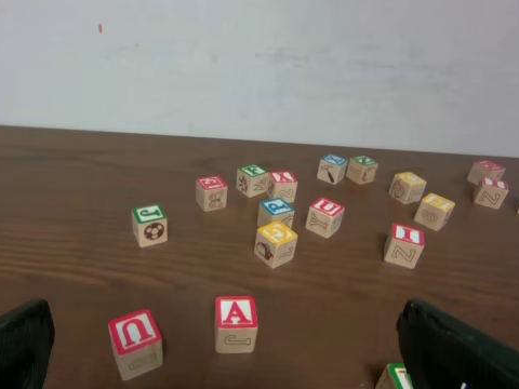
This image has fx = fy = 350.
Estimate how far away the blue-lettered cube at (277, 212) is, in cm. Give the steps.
Real size ~ 3.9 cm
Edges: (259, 211), (294, 213)
Size in the image = sqrt((294 - 259)**2 + (213 - 211)**2) = 35 px
Depth = focal length * real size / size in the image = 350 * 3.9 / 35 = 39.0 cm
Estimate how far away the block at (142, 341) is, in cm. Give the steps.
Real size ~ 3.2 cm
Edges: (113, 352), (160, 335)
Size in the image = sqrt((160 - 113)**2 + (352 - 335)**2) = 50 px
Depth = focal length * real size / size in the image = 350 * 3.2 / 50 = 22.4 cm
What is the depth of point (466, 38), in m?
0.53
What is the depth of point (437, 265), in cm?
36.6
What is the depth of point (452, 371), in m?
0.07
